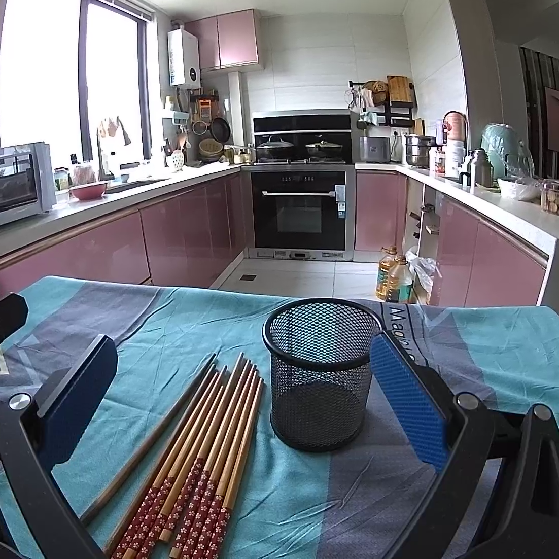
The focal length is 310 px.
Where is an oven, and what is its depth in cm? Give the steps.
Position in the image: (303, 205)
Edges: (253, 211), (353, 213)
Size in the image = sqrt((353 - 253)**2 + (213 - 211)**2) = 100 px
Real size ~ 81.3 cm
Depth = focal length * real size / size in the image = 310 * 81.3 / 100 = 252.0 cm
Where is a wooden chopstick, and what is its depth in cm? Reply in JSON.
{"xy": [122, 475], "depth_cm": 18.1}
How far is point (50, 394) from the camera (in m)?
0.07
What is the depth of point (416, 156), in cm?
180.4
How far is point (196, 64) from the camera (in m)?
2.46
